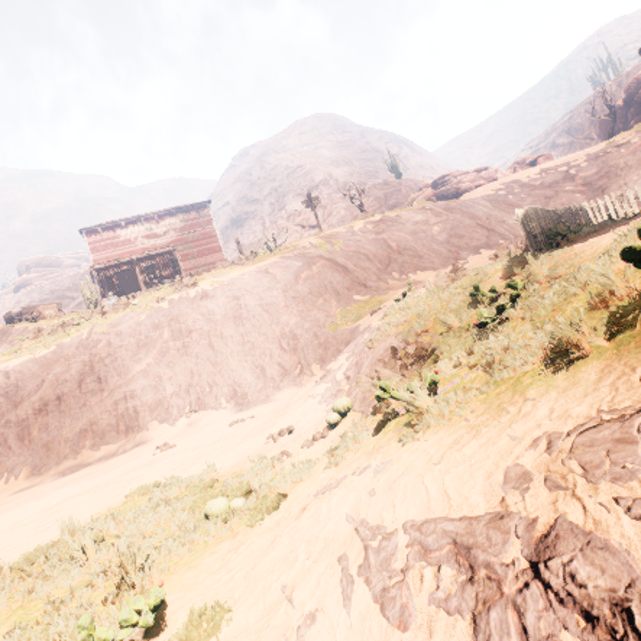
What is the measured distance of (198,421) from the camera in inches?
637

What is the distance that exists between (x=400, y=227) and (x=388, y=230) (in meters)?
0.64

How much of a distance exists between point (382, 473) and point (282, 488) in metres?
2.39

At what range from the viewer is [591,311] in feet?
14.5

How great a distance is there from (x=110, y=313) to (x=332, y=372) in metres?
14.3

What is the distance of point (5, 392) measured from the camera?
18123 mm

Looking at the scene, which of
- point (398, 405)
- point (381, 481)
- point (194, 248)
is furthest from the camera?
point (194, 248)

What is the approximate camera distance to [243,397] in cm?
1711

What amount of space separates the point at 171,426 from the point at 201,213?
2505 cm

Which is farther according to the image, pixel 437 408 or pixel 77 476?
pixel 77 476

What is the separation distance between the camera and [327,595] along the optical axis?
3.45 m

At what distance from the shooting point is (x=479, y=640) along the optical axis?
2.43m

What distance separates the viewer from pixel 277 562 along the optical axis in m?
4.20

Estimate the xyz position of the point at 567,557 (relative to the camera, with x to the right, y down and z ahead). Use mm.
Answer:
(1167, 1111, 2370)

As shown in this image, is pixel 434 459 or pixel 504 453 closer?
pixel 504 453

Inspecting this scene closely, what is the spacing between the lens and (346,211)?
50.1 metres

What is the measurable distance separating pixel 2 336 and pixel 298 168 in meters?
50.2

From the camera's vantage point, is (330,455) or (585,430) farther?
(330,455)

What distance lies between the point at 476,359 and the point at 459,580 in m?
3.23

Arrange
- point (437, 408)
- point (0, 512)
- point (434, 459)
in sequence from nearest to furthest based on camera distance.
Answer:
point (434, 459) → point (437, 408) → point (0, 512)

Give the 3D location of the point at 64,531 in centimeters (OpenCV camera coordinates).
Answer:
(-402, 326, 736)

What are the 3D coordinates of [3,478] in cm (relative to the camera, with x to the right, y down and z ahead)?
(-1112, 546, 1622)

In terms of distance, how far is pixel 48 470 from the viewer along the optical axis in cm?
1588
